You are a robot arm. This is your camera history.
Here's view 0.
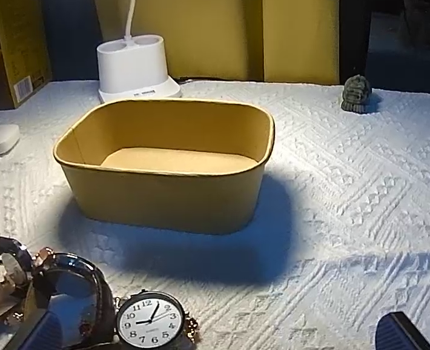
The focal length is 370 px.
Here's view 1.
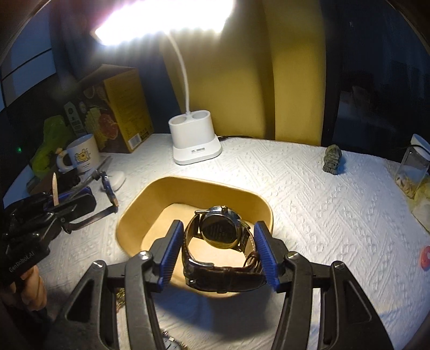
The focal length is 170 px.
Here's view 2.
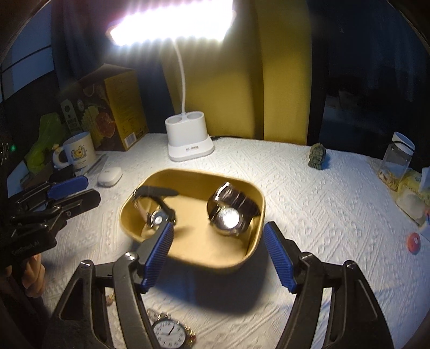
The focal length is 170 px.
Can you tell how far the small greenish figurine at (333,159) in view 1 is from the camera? 23.4cm
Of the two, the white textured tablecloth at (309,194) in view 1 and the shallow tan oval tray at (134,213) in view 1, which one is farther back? the white textured tablecloth
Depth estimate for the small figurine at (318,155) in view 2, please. 27.3cm
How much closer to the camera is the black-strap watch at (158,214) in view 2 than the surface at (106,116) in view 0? 11.3cm
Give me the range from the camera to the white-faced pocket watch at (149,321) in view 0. 18.8cm
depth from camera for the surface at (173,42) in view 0 50.8cm
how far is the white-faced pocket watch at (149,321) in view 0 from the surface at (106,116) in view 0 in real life 20.9cm
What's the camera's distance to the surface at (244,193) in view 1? 17.9cm
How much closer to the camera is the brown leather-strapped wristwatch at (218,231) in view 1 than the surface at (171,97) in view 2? 28.4cm
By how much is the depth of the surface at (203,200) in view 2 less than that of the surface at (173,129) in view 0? 9.6cm
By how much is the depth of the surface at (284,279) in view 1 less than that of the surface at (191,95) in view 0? 42.4cm
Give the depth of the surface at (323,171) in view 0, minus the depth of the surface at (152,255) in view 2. 24.9cm
